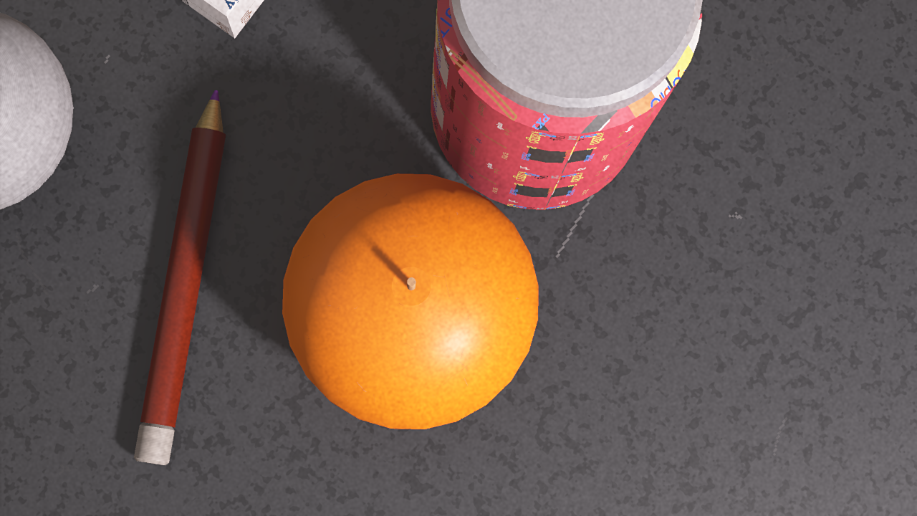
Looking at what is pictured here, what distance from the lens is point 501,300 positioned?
1.699 ft

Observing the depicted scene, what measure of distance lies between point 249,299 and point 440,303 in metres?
0.10

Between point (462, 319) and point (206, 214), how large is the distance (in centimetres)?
11.2

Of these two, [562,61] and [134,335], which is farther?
[134,335]

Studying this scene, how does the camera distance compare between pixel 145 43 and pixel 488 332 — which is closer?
pixel 488 332

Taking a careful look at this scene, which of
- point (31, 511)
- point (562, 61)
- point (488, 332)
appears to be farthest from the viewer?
point (31, 511)

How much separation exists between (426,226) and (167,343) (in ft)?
0.35

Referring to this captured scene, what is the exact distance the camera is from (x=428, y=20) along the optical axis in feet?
1.96

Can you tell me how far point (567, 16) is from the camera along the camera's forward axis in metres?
0.45

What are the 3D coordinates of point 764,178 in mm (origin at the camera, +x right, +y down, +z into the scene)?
(105, -27, 593)

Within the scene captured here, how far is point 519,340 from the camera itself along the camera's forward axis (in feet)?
1.73

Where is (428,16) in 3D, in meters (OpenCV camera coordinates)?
(-0.010, -0.084, 0.598)

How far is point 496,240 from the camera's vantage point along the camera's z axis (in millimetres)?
523

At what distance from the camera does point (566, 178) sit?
1.737ft

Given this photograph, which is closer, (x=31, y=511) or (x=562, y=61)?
(x=562, y=61)

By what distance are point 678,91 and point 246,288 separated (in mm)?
163

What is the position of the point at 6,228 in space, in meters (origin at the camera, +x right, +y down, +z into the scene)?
(-0.152, -0.010, 0.582)

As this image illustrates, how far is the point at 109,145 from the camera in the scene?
0.59 m

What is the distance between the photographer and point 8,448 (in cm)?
57.2

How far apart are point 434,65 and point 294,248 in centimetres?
7.2

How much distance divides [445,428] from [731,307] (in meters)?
0.10

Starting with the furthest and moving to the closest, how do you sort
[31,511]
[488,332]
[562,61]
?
[31,511]
[488,332]
[562,61]

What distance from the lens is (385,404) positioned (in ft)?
1.71
